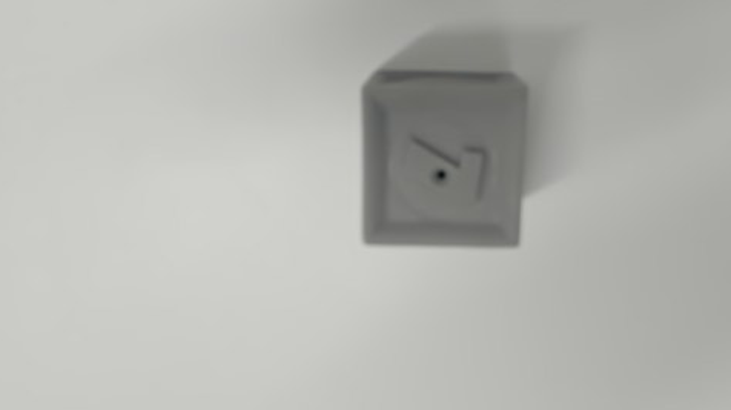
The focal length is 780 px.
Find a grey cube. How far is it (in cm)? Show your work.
Pixel: (444, 131)
Endpoints: (364, 158), (522, 158)
Size in the image = 522 - 364 = 158 px
True size ~ 5.3 cm
Depth = focal length * true size / size in the image = 780 * 5.3 / 158 = 26.2 cm
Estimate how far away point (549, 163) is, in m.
0.310
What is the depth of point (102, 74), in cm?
30.3
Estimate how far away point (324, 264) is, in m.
0.325
